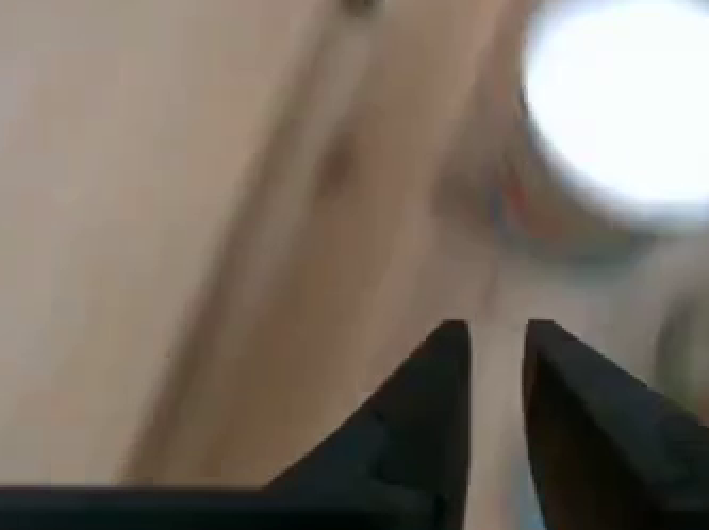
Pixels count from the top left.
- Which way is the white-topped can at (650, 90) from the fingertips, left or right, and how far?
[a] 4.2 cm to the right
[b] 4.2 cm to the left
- a
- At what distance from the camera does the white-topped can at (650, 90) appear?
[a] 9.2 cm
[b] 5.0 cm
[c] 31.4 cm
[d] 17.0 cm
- d
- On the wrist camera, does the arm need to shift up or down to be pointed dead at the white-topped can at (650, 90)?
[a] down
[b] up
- b
